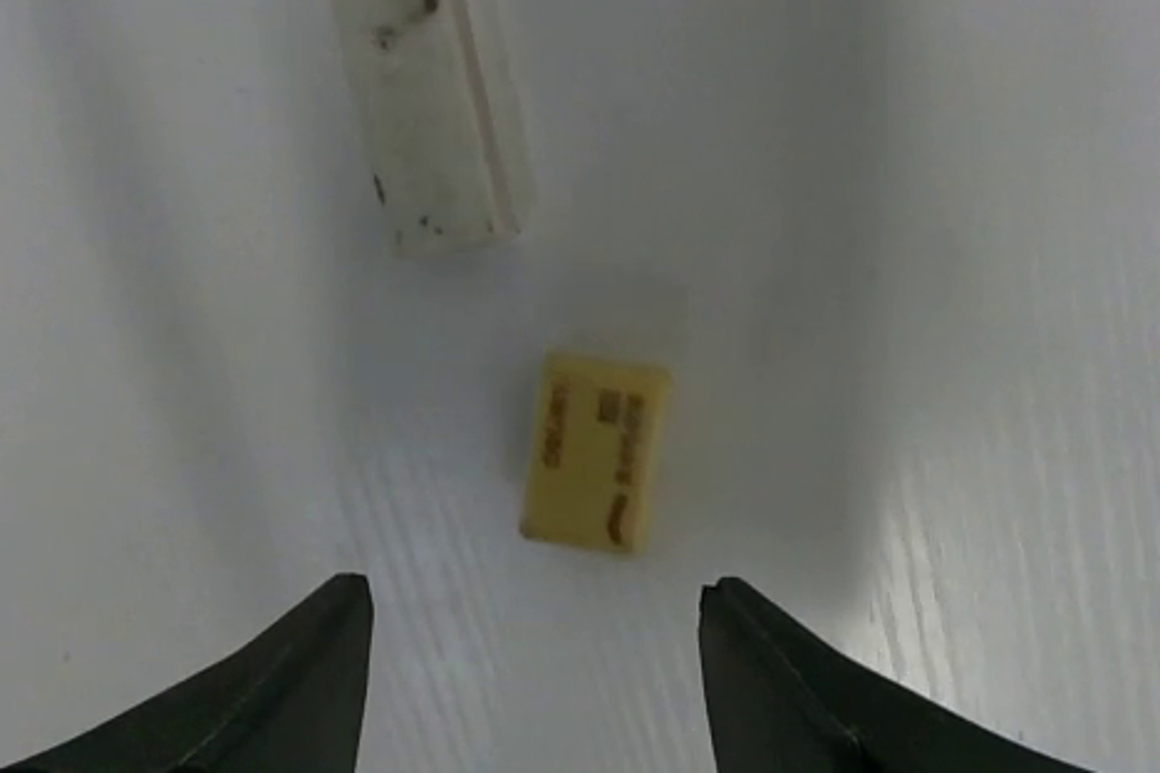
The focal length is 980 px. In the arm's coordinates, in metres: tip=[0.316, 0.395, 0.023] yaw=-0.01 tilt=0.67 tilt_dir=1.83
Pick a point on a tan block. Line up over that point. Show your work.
Tan block: at (596, 449)
Going straight down, the gripper lands at: (563, 547)
Error right in the picture ≈ 0.006 m
Error up in the picture ≈ 0.018 m
Picture right, in the arm's axes = (cos(yaw), sin(yaw)) = (cos(-0.01), sin(-0.01)) = (1.000, -0.010)
Picture up, in the arm's axes = (-sin(yaw), cos(yaw)) = (0.010, 1.000)
Move = error right · picture right + error up · picture up = 0.006 · (1.000, -0.010) + 0.018 · (0.010, 1.000) = (0.006, 0.018) m
New position = tip + move = (0.316, 0.395) + (0.006, 0.018) = (0.322, 0.413) m
Distance to move = √(0.006² + 0.018²) = 0.019 m
Already lined up (within 0.02 m)? 0.019 < 0.02, so yes
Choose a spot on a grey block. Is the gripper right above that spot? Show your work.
Grey block: at (422, 78)
Going straight down, the gripper lands at: (563, 547)
Error right in the picture ≈ -0.024 m
Error up in the picture ≈ 0.080 m
Picture right, in the arm's axes = (cos(yaw), sin(yaw)) = (cos(-0.01), sin(-0.01)) = (1.000, -0.010)
Picture up, in the arm's axes = (-sin(yaw), cos(yaw)) = (0.010, 1.000)
Move = error right · picture right + error up · picture up = -0.024 · (1.000, -0.010) + 0.080 · (0.010, 1.000) = (-0.023, 0.080) m
New position = tip + move = (0.316, 0.395) + (-0.023, 0.080) = (0.293, 0.475) m
Distance to move = √((-0.023)² + 0.080²) = 0.083 m
Lined up (within 0.02 m)? 0.083 ≥ 0.02, so no
